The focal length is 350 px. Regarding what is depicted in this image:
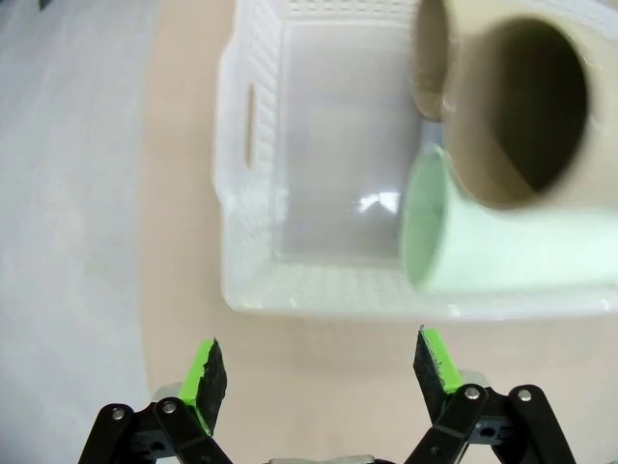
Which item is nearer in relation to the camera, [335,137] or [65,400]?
[335,137]

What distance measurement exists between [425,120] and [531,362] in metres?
0.245

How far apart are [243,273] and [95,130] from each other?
96.2 cm

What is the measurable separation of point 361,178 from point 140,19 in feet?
3.515

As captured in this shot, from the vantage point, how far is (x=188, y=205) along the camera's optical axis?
254 millimetres

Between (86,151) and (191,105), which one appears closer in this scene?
(191,105)

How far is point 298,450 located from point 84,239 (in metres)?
0.958

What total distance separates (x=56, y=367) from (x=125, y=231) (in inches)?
24.59

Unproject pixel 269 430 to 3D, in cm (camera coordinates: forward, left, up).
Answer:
(27.6, 2.8, -16.8)

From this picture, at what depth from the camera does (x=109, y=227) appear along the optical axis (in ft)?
3.052

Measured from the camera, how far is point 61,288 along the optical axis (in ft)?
3.161

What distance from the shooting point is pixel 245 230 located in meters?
0.246

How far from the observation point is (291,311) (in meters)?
0.258

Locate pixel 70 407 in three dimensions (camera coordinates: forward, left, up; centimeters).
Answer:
(102.0, 87.5, -63.7)

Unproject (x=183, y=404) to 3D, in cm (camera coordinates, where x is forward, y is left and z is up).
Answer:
(9.3, 3.5, -4.9)

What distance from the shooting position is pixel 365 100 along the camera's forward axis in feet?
0.802

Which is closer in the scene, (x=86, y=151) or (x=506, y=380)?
(x=506, y=380)

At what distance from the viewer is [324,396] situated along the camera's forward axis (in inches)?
10.73

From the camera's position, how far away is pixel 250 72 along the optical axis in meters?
0.237

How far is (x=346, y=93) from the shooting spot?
0.800 ft

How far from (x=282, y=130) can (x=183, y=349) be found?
19.0 centimetres
